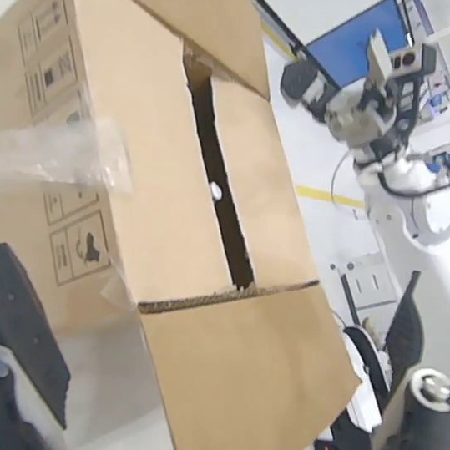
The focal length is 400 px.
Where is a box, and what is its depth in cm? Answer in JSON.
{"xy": [218, 291], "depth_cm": 28.3}
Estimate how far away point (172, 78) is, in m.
0.309
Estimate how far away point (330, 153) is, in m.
4.419
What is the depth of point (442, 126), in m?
6.866
